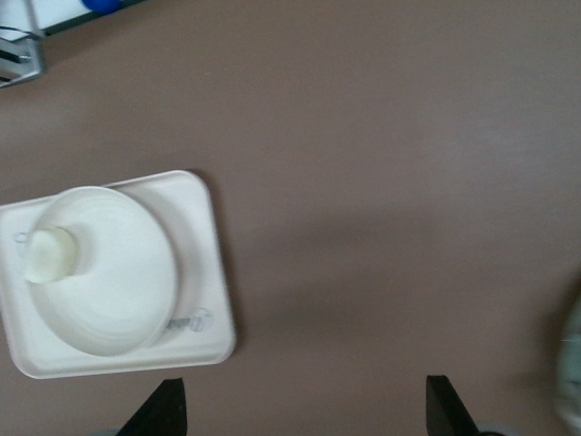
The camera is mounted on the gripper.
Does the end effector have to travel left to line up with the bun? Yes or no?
Yes.
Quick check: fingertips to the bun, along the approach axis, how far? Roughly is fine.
0.30 meters.
